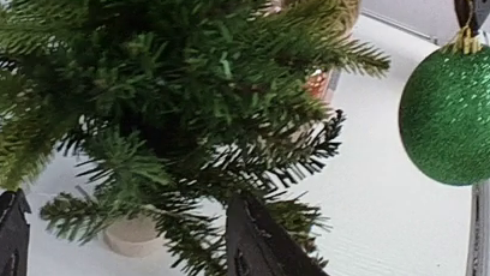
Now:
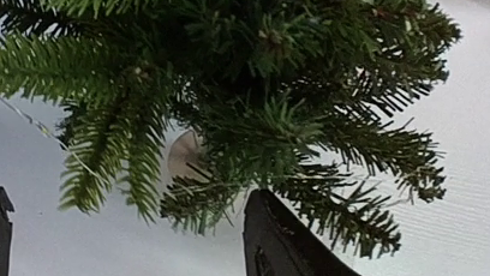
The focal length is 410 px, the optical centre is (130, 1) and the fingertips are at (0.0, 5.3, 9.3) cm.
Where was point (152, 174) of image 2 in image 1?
[31, 177]
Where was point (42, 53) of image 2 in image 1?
out of view
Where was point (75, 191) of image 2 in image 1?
out of view
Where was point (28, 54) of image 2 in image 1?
out of view
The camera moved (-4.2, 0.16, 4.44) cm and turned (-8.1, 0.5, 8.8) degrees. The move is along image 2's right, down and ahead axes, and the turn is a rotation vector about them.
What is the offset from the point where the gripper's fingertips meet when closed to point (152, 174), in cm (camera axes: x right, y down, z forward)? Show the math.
In image 1: (31, 177)
Lens distortion: too large to triangulate
Depth by eye ≈ 12.7 cm
Right of the camera ≈ 0.7 cm
Down from the camera ≈ 5.7 cm
Offset = (right, down, depth) - fingertips = (0.7, 5.7, 12.7) - (0.0, 5.3, 9.3) = (0.7, 0.4, 3.4) cm
If I closed now, would that point be between the fingertips? no
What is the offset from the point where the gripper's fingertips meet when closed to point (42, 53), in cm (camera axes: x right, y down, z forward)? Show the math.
In image 1: out of view, so can't triangulate
Depth by eye ≈ 12.1 cm
Right of the camera = (x - centre x) * depth / focal length = (42 - 130) * 12.1 / 410 = -2.6 cm
Down from the camera = (y - centre y) * depth / focal length = (53 - 1) * 12.1 / 410 = 1.5 cm
Offset = (right, down, depth) - fingertips = (-2.6, 1.5, 12.1) - (0.0, 5.3, 9.3) = (-2.6, -3.8, 2.8) cm
If I closed now, would that point be between the fingertips? no
